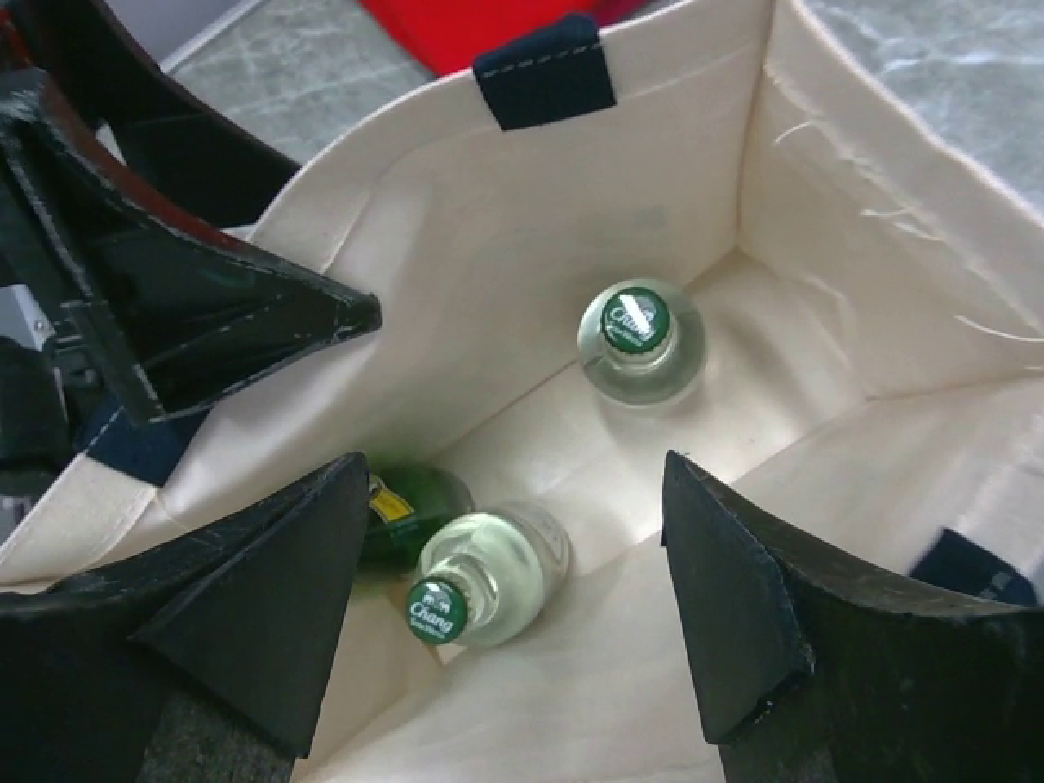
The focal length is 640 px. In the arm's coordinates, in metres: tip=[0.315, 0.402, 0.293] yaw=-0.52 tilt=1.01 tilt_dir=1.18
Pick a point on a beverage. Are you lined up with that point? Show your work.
Beverage: at (491, 570)
Going straight down, the gripper lands at: (616, 465)
Offset right in the image ≈ -0.046 m
Offset up in the image ≈ -0.048 m
Image right, in the arm's axes = (cos(yaw), sin(yaw)) = (cos(-0.52), sin(-0.52)) = (0.868, -0.497)
Image up, in the arm's axes = (-sin(yaw), cos(yaw)) = (0.497, 0.868)
Move = offset right × image right + offset up × image up = -0.046 × (0.868, -0.497) + (-0.048) × (0.497, 0.868) = (-0.064, -0.019) m
Target = tip + move = (0.315, 0.402) + (-0.064, -0.019) = (0.251, 0.383) m
Distance to move = √((-0.064)² + (-0.019)²) = 0.067 m
Lined up (within 0.02 m)? 0.067 ≥ 0.02, so no
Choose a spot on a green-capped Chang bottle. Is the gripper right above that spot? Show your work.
Green-capped Chang bottle: at (640, 341)
Going straight down, the gripper lands at: (616, 465)
Offset right in the image ≈ 0.024 m
Offset up in the image ≈ 0.048 m
Image right, in the arm's axes = (cos(yaw), sin(yaw)) = (cos(-0.52), sin(-0.52)) = (0.868, -0.497)
Image up, in the arm's axes = (-sin(yaw), cos(yaw)) = (0.497, 0.868)
Move = offset right × image right + offset up × image up = 0.024 × (0.868, -0.497) + 0.048 × (0.497, 0.868) = (0.045, 0.030) m
Target = tip + move = (0.315, 0.402) + (0.045, 0.030) = (0.360, 0.432) m
Distance to move = √(0.045² + 0.030²) = 0.054 m
Lined up (within 0.02 m)? 0.054 ≥ 0.02, so no
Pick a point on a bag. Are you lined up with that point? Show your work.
Bag: at (791, 178)
Going straight down, the gripper lands at: (616, 465)
Offset right in the image ≈ 0.082 m
Offset up in the image ≈ 0.106 m
Image right, in the arm's axes = (cos(yaw), sin(yaw)) = (cos(-0.52), sin(-0.52)) = (0.868, -0.497)
Image up, in the arm's axes = (-sin(yaw), cos(yaw)) = (0.497, 0.868)
Move = offset right × image right + offset up × image up = 0.082 × (0.868, -0.497) + 0.106 × (0.497, 0.868) = (0.124, 0.051) m
Target = tip + move = (0.315, 0.402) + (0.124, 0.051) = (0.439, 0.453) m
Distance to move = √(0.124² + 0.051²) = 0.134 m
Lined up (within 0.02 m)? 0.134 ≥ 0.02, so no
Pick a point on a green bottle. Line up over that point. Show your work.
Green bottle: at (415, 498)
Going straight down, the gripper lands at: (616, 465)
Offset right in the image ≈ -0.102 m
Offset up in the image ≈ -0.018 m
Image right, in the arm's axes = (cos(yaw), sin(yaw)) = (cos(-0.52), sin(-0.52)) = (0.868, -0.497)
Image up, in the arm's axes = (-sin(yaw), cos(yaw)) = (0.497, 0.868)
Move = offset right × image right + offset up × image up = -0.102 × (0.868, -0.497) + (-0.018) × (0.497, 0.868) = (-0.097, 0.035) m
Target = tip + move = (0.315, 0.402) + (-0.097, 0.035) = (0.218, 0.437) m
Distance to move = √((-0.097)² + 0.035²) = 0.103 m
Lined up before moving (within 0.02 m)? 0.103 ≥ 0.02, so no
